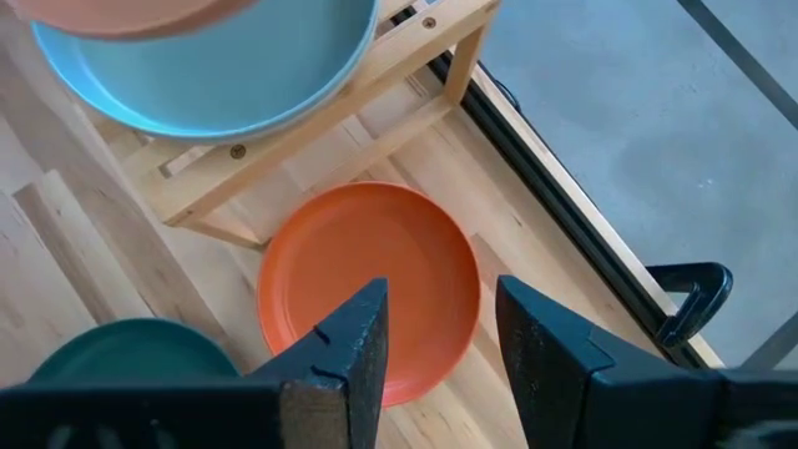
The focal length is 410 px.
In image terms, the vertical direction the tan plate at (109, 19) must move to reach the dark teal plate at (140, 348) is down.
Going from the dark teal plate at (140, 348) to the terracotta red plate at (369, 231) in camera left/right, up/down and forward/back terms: 20.1 centimetres to the right, 10.3 centimetres up and 3.1 centimetres forward.
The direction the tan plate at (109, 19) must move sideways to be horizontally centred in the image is right.
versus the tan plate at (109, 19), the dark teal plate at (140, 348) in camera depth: farther
